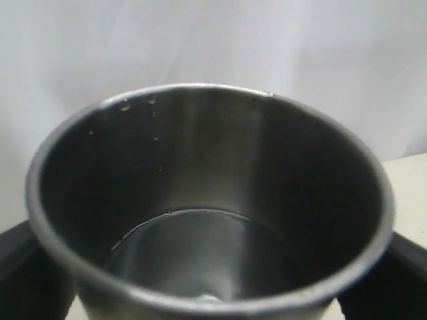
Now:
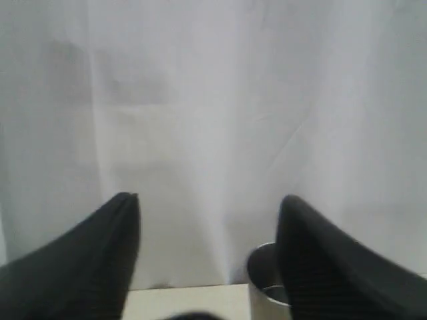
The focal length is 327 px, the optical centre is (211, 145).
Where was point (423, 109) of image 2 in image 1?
out of view
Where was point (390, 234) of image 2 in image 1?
[379, 95]
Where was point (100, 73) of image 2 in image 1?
out of view
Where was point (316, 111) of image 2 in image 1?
out of view
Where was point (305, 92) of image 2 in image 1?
out of view
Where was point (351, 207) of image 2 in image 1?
[330, 41]
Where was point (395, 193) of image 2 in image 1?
[402, 12]
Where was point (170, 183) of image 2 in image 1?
out of view
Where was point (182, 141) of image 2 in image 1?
out of view
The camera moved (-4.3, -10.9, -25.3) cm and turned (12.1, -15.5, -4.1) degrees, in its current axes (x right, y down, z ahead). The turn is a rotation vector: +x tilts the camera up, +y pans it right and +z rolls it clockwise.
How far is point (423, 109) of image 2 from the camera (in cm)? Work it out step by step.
Match in image 1: out of view, so can't triangulate
Estimated depth ≈ 43.3 cm
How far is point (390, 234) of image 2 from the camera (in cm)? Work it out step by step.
Match in image 1: (379, 95)
Lens distortion: small
With the camera's turn undone = (379, 95) rotated by (-12.1, 15.5, 4.1) degrees = (512, 180)
Shift in x = 512 - 390 = 122 px
Pixels from centre = 512 - 211 = 301 px
Depth = (focal length · move right - pixels from centre · move ahead) / shift = (327 · (-4.3) - 301 · (-25.3)) / 122 = (-1406.1 - (-7615.3)) / 122 = 6209.2 / 122 = 50.9 cm
